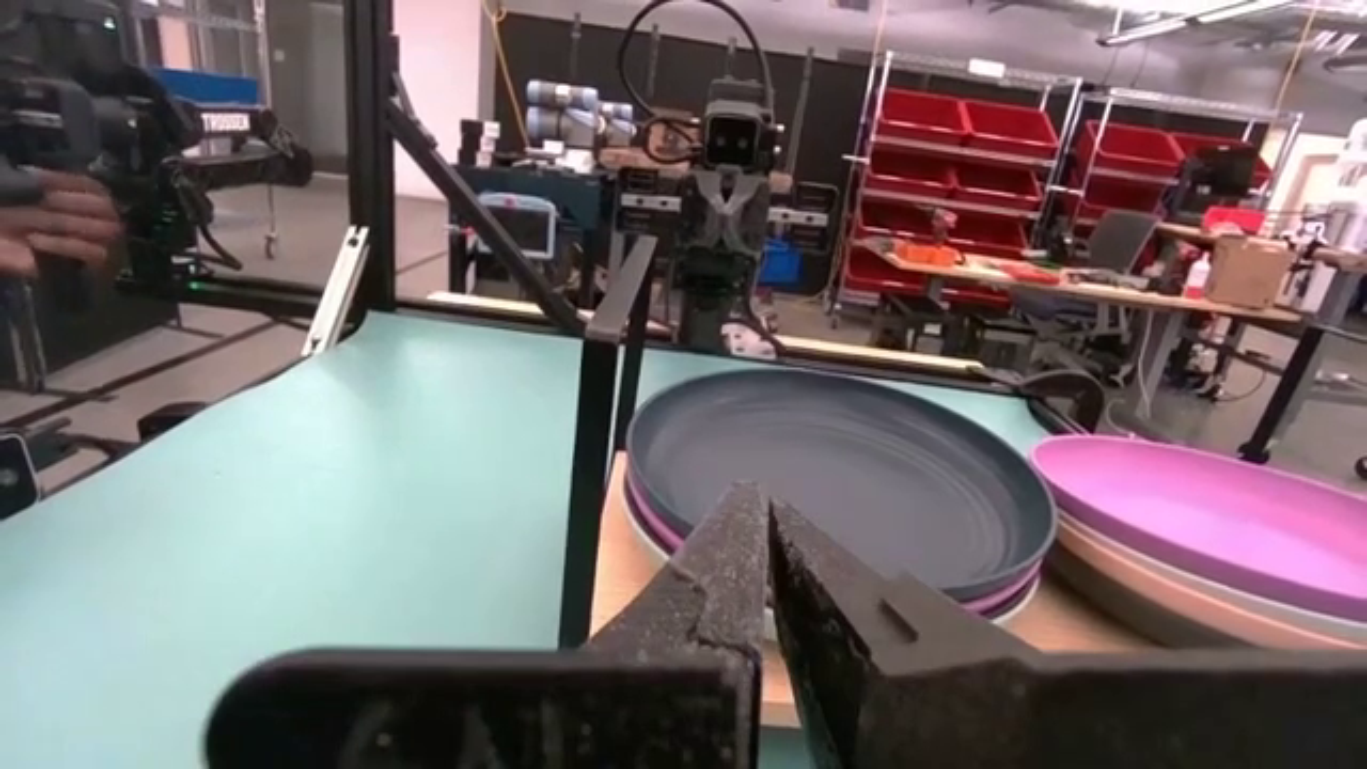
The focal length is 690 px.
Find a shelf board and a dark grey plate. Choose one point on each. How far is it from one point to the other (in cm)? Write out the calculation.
Shelf board: pixel (951, 150), depth ≈ 361.6 cm
Dark grey plate: pixel (893, 471), depth ≈ 35.5 cm
Difference across the image ≈ 182.5 cm
Depth difference = 361.6 - 35.5 = 326.1 cm
Distance = sqrt(difference across the image^2 + depth difference^2) = sqrt(182.5^2 + 326.1^2) = 373.7 cm
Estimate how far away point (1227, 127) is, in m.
3.876
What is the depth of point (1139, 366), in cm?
342.2
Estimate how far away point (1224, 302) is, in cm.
283.7
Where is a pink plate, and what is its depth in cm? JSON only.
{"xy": [1246, 524], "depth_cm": 38.2}
